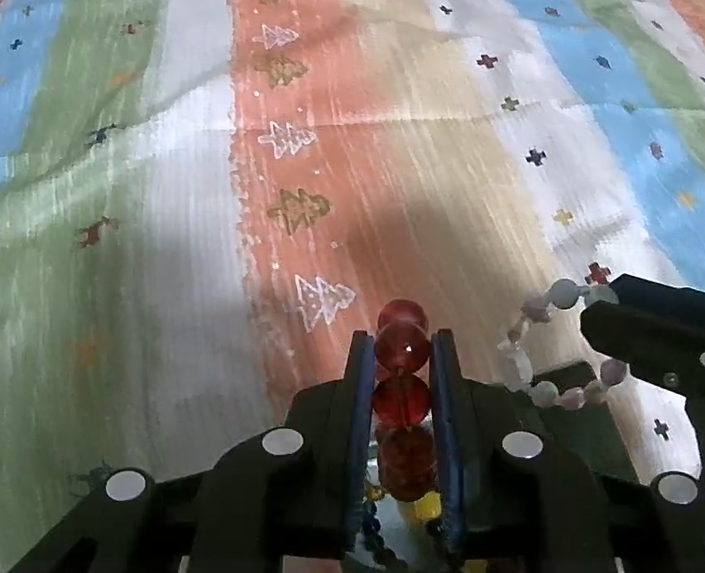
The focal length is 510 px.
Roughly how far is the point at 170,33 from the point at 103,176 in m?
0.176

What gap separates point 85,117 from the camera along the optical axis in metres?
0.354

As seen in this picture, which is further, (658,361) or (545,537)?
(658,361)

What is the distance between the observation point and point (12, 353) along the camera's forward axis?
260 millimetres

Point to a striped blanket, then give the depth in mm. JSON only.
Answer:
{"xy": [309, 143], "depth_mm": 366}

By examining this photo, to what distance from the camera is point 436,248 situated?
0.332m

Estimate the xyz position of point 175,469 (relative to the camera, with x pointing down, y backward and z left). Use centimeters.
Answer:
(9.7, -24.4, 9.4)

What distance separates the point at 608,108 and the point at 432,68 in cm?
17.5

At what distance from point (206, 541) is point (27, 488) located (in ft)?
0.800

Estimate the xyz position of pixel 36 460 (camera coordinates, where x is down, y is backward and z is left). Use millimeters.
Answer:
(101, -232, 176)

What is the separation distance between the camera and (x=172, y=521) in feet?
0.224

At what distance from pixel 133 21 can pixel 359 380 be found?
0.472m

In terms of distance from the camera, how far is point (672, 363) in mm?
118

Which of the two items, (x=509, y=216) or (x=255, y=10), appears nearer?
(x=509, y=216)

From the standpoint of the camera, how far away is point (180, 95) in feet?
1.212

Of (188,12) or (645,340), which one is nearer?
(645,340)

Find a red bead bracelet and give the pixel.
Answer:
[404, 397]

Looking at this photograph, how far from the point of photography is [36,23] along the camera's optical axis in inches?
16.10

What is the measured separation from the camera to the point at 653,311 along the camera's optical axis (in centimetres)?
13.5
